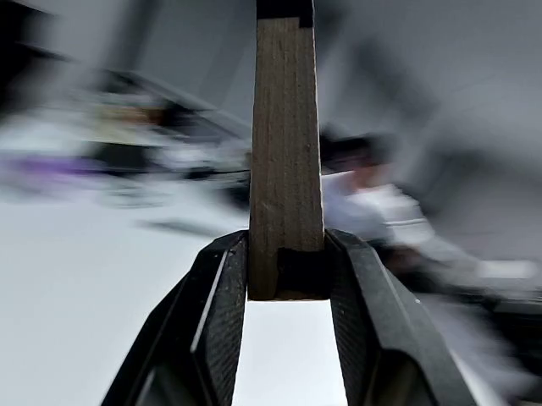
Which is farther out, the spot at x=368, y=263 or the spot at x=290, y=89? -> the spot at x=290, y=89
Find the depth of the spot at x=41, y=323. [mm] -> 265 mm
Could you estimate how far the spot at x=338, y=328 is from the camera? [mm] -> 76 mm
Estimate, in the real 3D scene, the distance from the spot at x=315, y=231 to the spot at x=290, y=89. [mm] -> 61 mm
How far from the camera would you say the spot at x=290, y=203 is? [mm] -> 94 mm
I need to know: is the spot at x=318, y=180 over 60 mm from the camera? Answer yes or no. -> yes
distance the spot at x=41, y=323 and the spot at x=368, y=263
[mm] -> 349 mm
